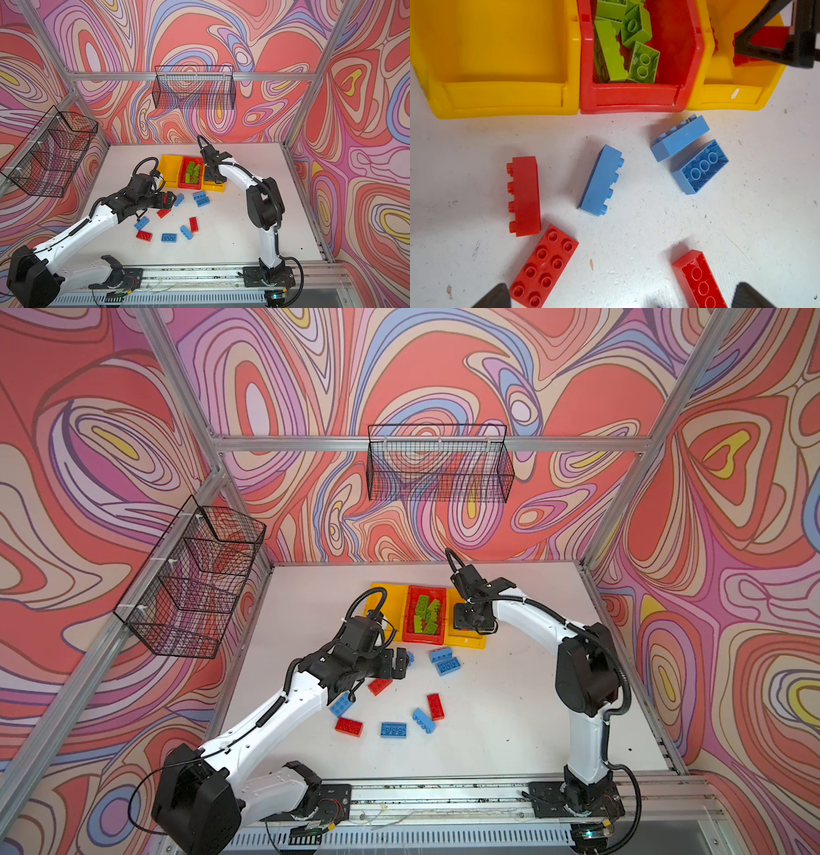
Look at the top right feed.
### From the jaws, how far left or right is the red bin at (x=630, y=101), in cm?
Right 1.1 cm

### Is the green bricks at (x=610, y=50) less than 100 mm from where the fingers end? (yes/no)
No

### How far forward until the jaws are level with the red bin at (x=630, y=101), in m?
0.180 m

